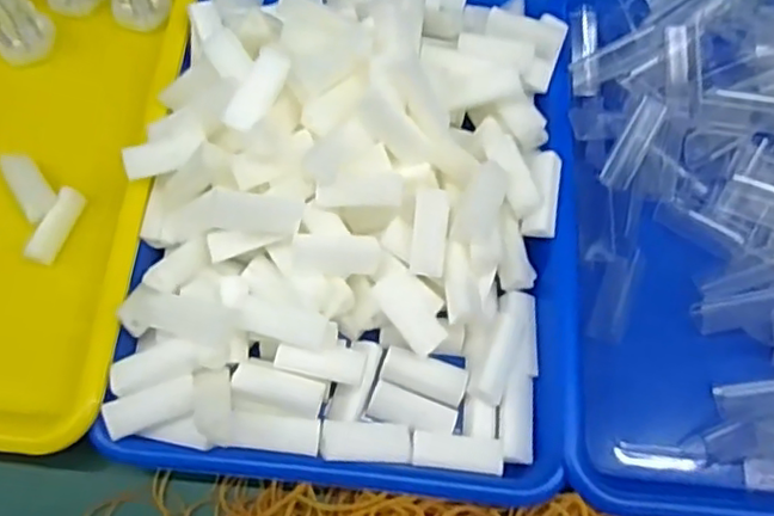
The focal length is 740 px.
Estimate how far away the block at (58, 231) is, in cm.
42.3
